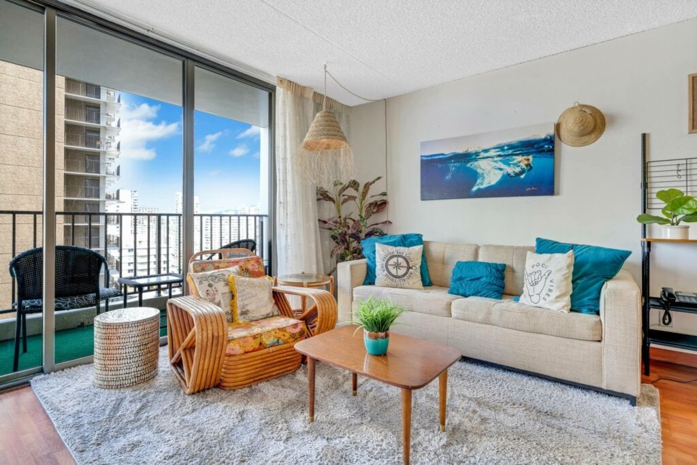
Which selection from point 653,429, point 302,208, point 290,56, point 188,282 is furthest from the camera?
point 302,208

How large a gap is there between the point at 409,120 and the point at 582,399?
10.3 feet

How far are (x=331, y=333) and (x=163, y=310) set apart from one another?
8.39ft

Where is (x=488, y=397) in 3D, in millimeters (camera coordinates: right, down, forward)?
(837, 990, 2139)

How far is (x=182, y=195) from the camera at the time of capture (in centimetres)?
314

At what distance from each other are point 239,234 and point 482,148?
2895 millimetres

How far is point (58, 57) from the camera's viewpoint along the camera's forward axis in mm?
2527

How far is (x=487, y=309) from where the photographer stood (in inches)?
101

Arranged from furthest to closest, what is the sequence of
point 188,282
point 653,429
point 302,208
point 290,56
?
point 302,208
point 290,56
point 188,282
point 653,429

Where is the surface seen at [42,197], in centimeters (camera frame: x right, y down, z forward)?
(-210, -24, 246)

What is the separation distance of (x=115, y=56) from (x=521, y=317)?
3693 mm

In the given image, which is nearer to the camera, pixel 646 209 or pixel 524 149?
pixel 646 209

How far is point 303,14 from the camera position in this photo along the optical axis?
2.56 meters

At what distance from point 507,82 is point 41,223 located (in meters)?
4.10

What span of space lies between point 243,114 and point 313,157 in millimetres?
1083

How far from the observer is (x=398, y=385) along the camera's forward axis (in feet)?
4.82

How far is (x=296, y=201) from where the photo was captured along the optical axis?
12.7 ft

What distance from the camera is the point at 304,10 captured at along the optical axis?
251 centimetres

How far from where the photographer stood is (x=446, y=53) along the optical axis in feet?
10.3

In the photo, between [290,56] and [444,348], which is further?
[290,56]

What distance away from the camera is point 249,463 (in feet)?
5.12

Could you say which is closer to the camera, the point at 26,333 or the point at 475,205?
the point at 26,333

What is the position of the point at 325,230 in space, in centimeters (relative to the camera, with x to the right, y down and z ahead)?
(-30, -3, 452)
